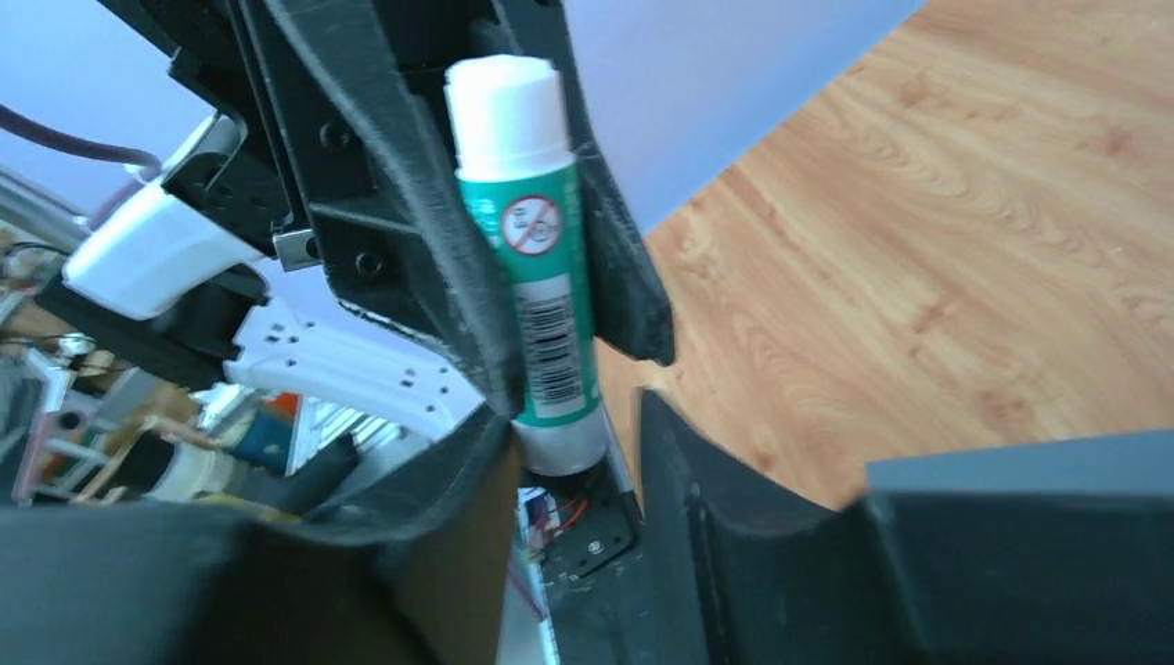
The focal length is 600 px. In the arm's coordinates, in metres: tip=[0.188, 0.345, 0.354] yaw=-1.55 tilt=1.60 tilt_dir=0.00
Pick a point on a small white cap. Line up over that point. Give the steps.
Small white cap: at (503, 90)
Where the gripper would land: (557, 400)
Error right in the picture ≈ 0.045 m, after correcting for the viewing angle (in raw pixels, the point is left of the landing spot)
Error up in the picture ≈ -0.003 m
Picture right, in the arm's axes = (cos(yaw), sin(yaw)) = (cos(-1.55), sin(-1.55)) = (0.021, -1.000)
Picture up, in the arm's axes = (-sin(yaw), cos(yaw)) = (1.000, 0.021)
Move = error right × picture right + error up × picture up = 0.045 × (0.021, -1.000) + (-0.003) × (1.000, 0.021) = (-0.002, -0.045) m
Target = tip + move = (0.188, 0.345) + (-0.002, -0.045) = (0.186, 0.300) m
Length of the move = √((-0.002)² + (-0.045)²) = 0.045 m
Lined up before moving (within 0.02 m)? 0.045 ≥ 0.02, so no
